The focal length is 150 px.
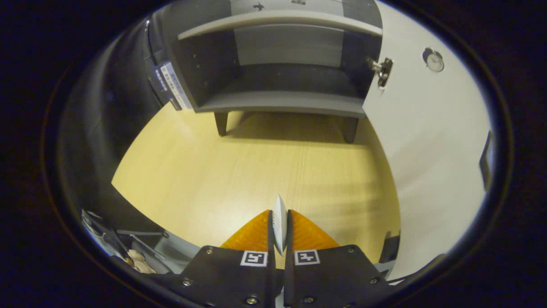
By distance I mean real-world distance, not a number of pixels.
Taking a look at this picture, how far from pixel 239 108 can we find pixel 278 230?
254mm

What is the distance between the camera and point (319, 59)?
1.252ft

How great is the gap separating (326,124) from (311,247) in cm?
36.6

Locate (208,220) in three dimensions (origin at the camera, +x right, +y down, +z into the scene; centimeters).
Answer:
(-13.4, 15.3, 25.2)

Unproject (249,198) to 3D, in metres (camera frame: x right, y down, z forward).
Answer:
(-0.047, 0.100, 0.276)

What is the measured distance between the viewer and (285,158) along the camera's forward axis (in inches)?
12.82

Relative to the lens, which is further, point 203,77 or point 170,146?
point 170,146

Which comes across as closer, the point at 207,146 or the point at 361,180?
the point at 361,180

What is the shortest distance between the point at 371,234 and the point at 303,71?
1.625ft

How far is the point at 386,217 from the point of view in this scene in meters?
0.211

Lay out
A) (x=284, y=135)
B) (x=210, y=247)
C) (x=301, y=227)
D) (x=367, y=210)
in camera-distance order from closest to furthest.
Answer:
(x=210, y=247) → (x=301, y=227) → (x=367, y=210) → (x=284, y=135)

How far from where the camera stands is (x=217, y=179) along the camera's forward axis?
1.009 ft

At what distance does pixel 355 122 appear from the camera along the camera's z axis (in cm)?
29.0

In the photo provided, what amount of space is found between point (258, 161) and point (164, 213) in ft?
0.929

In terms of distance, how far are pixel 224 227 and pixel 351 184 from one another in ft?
0.903

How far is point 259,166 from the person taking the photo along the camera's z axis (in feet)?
1.050

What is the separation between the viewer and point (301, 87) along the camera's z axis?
30.1 cm

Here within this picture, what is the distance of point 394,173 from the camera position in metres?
0.125

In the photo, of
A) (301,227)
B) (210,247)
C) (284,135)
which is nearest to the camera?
(210,247)

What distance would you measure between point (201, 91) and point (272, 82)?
17.0 cm

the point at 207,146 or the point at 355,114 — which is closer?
the point at 355,114

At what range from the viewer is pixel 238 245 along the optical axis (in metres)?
0.074

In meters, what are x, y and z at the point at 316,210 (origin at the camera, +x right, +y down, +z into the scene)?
(0.080, 0.120, 0.247)
